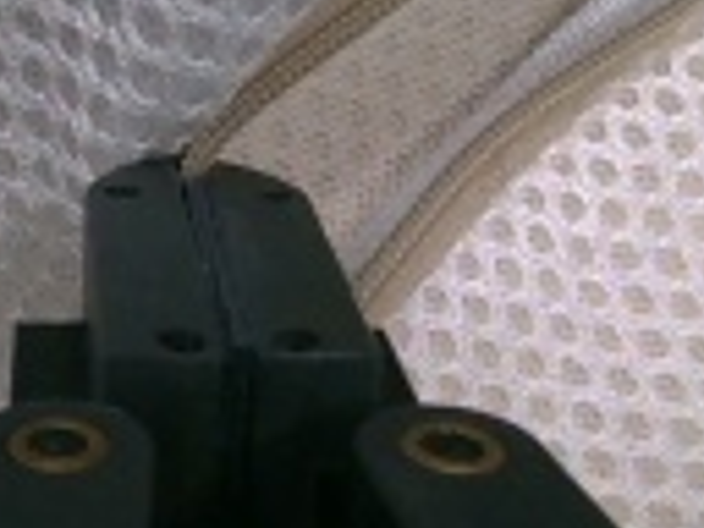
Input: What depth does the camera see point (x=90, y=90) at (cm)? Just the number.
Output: 12.4
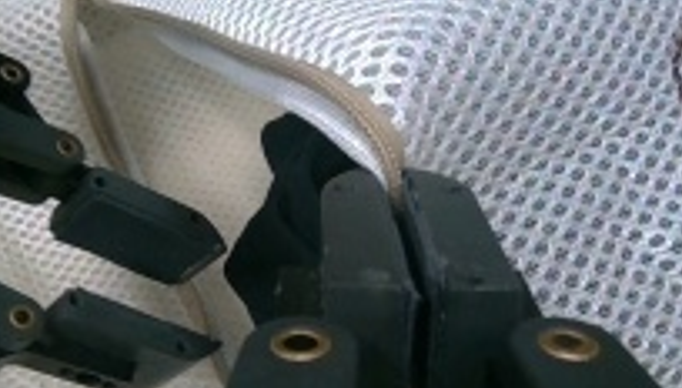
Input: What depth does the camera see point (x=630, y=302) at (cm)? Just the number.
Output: 15.2
